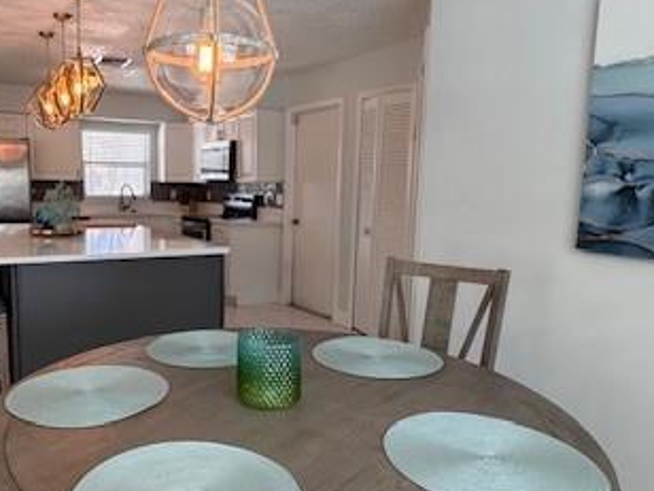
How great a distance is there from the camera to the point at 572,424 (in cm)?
124

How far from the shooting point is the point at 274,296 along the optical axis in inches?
230

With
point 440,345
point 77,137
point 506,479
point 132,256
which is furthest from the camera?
point 77,137

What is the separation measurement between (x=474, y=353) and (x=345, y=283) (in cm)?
243

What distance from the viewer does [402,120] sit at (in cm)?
439

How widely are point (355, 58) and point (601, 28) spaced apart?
2.94 m

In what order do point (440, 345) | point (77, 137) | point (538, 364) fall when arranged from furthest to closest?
point (77, 137) → point (538, 364) → point (440, 345)

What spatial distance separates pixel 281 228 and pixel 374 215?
4.51 ft

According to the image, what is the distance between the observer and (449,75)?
264 cm

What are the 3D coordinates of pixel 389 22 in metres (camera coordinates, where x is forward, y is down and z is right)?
(3.86, -1.47, 0.37)

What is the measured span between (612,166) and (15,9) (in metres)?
3.35

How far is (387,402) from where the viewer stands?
1.29 m

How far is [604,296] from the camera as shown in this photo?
7.14 ft

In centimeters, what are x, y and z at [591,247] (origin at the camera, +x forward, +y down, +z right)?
(217, 1, 90)

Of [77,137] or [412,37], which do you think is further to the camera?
[77,137]

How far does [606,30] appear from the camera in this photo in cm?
208

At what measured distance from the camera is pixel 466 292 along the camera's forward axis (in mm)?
2639

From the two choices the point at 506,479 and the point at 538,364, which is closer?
the point at 506,479

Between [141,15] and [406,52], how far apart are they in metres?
1.95

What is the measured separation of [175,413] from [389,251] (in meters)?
3.51

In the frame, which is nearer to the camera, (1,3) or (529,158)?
(529,158)

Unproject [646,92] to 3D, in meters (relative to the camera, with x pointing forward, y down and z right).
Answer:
(2.00, -0.49, 0.99)

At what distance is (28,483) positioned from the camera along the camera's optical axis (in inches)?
33.0
